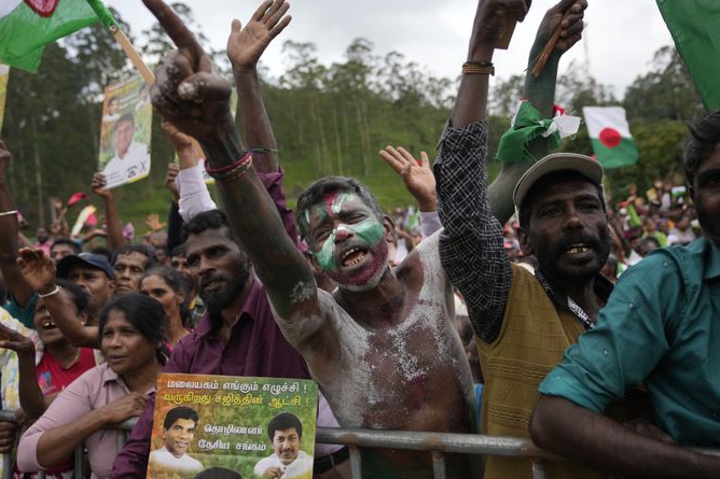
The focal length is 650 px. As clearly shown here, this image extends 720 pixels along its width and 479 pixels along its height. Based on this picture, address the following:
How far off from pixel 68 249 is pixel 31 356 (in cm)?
358

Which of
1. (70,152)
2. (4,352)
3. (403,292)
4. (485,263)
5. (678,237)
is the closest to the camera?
(485,263)

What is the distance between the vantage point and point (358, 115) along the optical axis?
61.5 metres

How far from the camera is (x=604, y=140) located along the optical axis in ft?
43.8

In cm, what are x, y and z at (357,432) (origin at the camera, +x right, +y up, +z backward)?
(-1, -68, -230)

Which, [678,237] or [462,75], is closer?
[462,75]

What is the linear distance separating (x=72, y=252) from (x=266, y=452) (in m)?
4.81

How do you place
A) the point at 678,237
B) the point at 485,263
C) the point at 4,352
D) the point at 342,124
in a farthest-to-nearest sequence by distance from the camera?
the point at 342,124 → the point at 678,237 → the point at 4,352 → the point at 485,263

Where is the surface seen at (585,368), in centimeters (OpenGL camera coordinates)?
(58, -33, -170)

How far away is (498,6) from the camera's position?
6.97 ft

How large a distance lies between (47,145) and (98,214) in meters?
7.06

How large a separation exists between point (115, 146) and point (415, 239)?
680 cm

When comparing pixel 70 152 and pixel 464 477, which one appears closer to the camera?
pixel 464 477

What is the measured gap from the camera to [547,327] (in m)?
2.10

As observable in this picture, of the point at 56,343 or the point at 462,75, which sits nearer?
the point at 462,75

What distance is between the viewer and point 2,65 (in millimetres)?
5747

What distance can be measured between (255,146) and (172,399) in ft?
3.62

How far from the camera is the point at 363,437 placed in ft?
7.49

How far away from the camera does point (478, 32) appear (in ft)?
7.19

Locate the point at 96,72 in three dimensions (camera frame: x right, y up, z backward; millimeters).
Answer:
(-17070, 10818, -42136)

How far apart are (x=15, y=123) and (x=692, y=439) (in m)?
41.0

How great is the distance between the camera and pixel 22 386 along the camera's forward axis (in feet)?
10.1

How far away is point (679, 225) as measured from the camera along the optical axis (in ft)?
44.9
